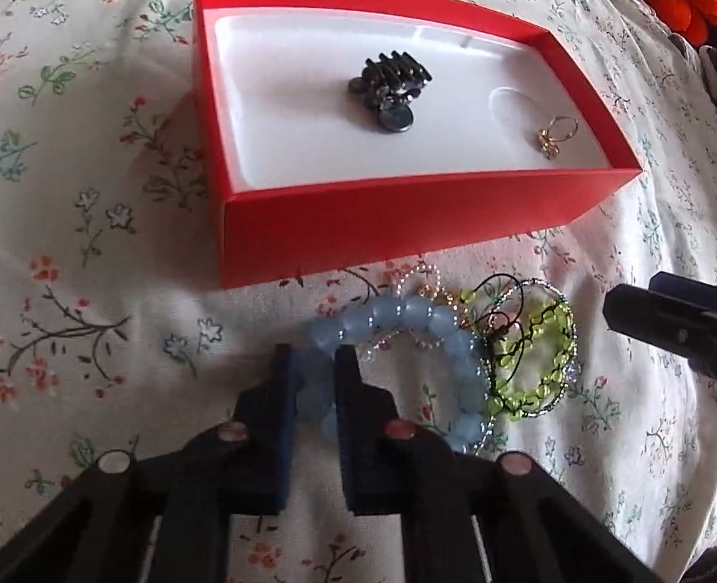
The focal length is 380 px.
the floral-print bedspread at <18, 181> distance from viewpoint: 9 cm
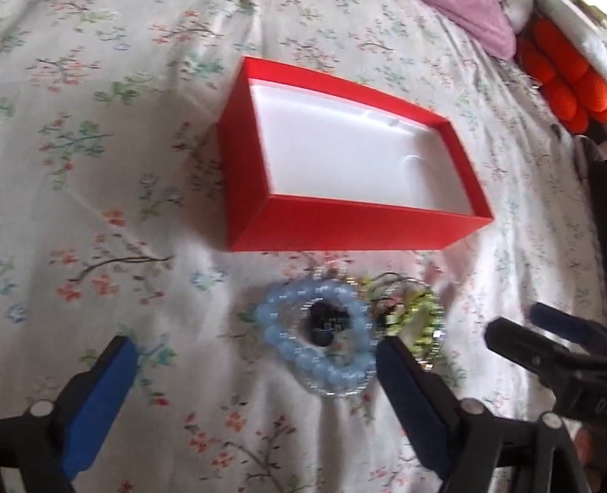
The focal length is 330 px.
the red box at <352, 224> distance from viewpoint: 17 cm
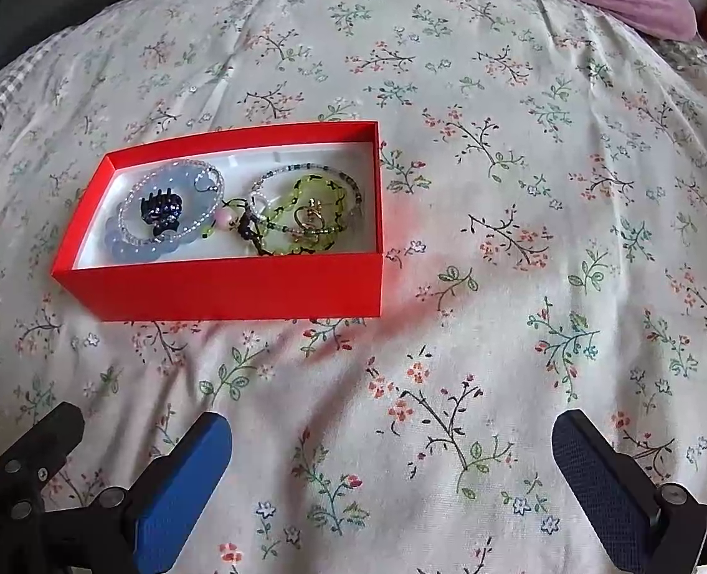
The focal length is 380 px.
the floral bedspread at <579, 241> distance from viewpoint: 21 cm
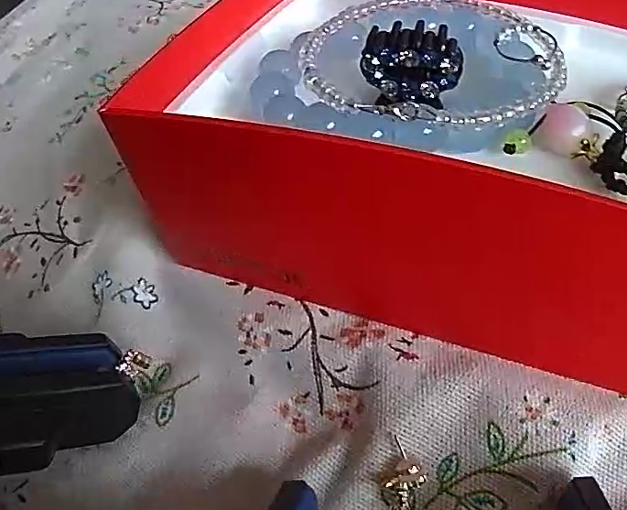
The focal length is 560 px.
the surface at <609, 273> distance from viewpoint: 9 cm
